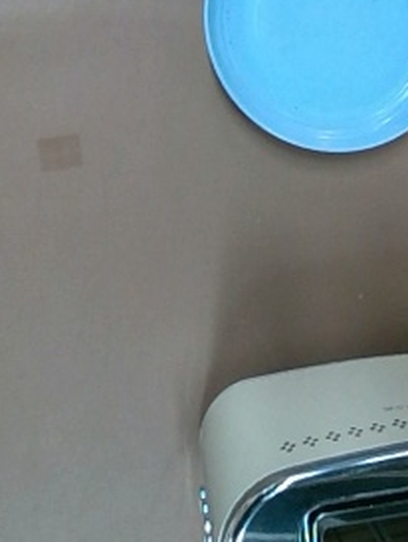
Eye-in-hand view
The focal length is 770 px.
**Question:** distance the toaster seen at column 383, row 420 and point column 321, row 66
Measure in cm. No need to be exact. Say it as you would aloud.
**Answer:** Twenty-six centimetres

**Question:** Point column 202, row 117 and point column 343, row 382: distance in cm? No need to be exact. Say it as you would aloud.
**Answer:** Twenty-one centimetres

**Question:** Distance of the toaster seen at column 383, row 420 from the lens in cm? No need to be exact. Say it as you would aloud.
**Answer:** Forty-six centimetres

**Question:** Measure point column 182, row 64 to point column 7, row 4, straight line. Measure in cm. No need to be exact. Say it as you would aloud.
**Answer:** Thirteen centimetres

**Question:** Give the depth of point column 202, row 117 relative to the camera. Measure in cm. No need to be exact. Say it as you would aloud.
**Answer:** Fifty-seven centimetres

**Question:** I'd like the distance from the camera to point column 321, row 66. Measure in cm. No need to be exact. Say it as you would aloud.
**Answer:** Fifty-six centimetres

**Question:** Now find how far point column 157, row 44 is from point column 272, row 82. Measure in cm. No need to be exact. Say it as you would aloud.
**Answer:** Nine centimetres

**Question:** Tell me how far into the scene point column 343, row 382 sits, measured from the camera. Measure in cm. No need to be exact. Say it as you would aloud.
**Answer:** Fifty-four centimetres

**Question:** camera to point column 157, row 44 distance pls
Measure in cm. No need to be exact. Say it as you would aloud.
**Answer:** Fifty-five centimetres

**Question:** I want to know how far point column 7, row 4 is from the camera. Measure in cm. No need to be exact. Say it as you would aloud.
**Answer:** Fifty-four centimetres

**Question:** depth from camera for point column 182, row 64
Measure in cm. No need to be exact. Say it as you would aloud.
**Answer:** Fifty-six centimetres

